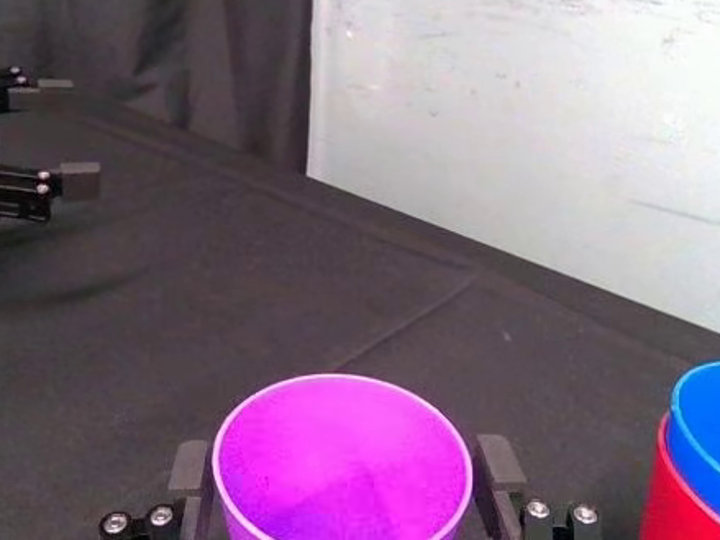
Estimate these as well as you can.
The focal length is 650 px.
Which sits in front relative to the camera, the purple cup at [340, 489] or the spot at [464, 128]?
The purple cup at [340, 489]
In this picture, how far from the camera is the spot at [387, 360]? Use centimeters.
33.5 centimeters
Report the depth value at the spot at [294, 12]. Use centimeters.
81.6 centimeters
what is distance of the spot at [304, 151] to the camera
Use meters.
0.907 meters
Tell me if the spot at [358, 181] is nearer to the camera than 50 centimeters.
No
